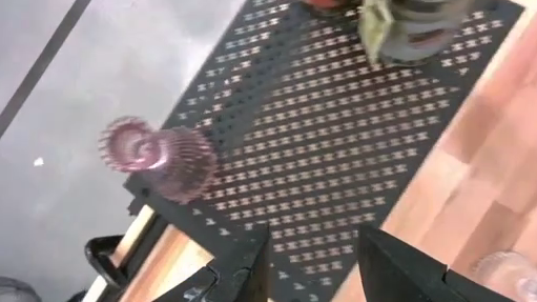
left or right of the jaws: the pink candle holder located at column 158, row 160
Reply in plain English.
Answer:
left
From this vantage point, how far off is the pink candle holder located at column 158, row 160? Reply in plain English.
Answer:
I'd estimate 24.5 centimeters.
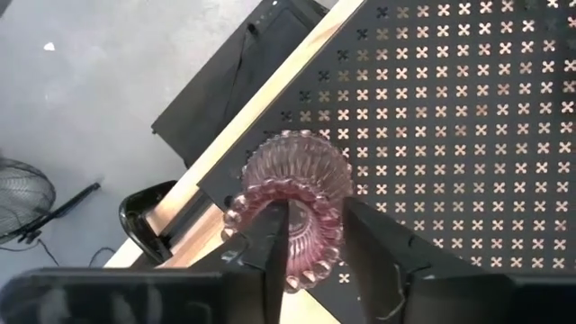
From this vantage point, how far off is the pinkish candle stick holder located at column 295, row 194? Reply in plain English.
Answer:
I'd estimate 11.1 centimeters.
